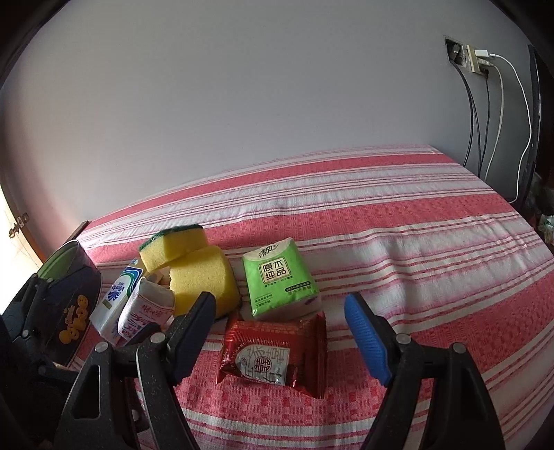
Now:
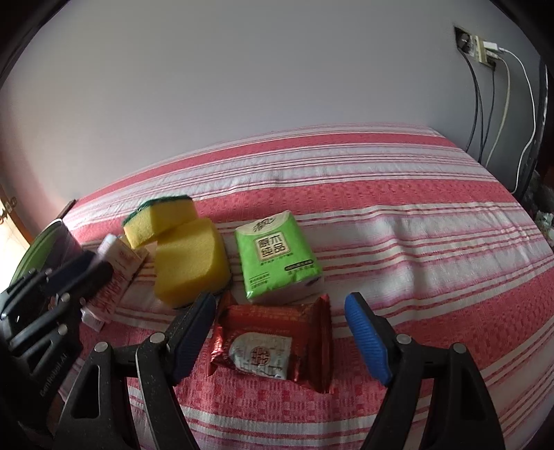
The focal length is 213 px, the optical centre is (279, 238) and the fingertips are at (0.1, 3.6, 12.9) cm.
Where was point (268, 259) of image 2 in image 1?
[271, 281]
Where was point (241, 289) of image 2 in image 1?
[248, 309]
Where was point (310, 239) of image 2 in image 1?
[309, 263]
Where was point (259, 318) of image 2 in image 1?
[262, 332]
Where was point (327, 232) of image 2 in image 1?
[326, 256]
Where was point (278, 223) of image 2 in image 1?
[281, 249]
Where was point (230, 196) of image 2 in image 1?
[238, 224]
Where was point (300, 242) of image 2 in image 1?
[300, 266]
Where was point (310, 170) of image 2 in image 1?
[313, 197]
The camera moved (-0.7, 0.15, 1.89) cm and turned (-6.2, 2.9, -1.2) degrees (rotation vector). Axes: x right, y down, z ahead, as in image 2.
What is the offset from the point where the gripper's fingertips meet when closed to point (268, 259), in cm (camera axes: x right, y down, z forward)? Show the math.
In image 1: (271, 281)
Lens distortion: small
Corrected for the turn = (271, 281) rotated by (6.2, -2.9, 1.2) degrees = (260, 257)
Shift in x = 260 - 268 = -8 px, too small to triangulate
Depth by eye ≈ 13.6 cm
Right of the camera = (x - centre x) · depth / focal length = (268 - 279) · 13.6 / 213 = -0.7 cm
Down from the camera = (y - centre y) · depth / focal length = (259 - 238) · 13.6 / 213 = 1.3 cm
Offset = (right, down, depth) - fingertips = (-0.7, 1.3, 13.6) - (0.1, 3.6, 12.9) = (-0.8, -2.3, 0.7) cm
Between the fingers? no
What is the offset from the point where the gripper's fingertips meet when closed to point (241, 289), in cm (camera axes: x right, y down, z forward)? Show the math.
In image 1: (248, 309)
Lens distortion: small
Corrected for the turn = (248, 309) rotated by (6.2, -2.9, 1.2) degrees = (237, 284)
Shift in y = 284 - 289 = -5 px, too small to triangulate
Depth by eye ≈ 15.4 cm
Right of the camera ≈ -2.8 cm
Down from the camera ≈ 3.9 cm
Offset = (right, down, depth) - fingertips = (-2.8, 3.9, 15.4) - (0.1, 3.6, 12.9) = (-2.9, 0.3, 2.5) cm
Between the fingers? no
